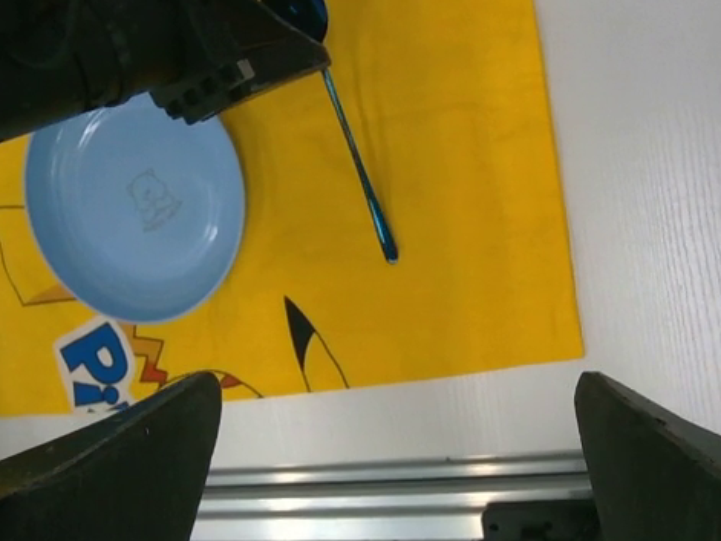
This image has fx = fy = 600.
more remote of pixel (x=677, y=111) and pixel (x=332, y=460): pixel (x=332, y=460)
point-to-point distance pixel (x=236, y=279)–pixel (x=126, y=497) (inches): 15.5
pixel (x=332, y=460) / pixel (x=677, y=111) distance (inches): 14.2
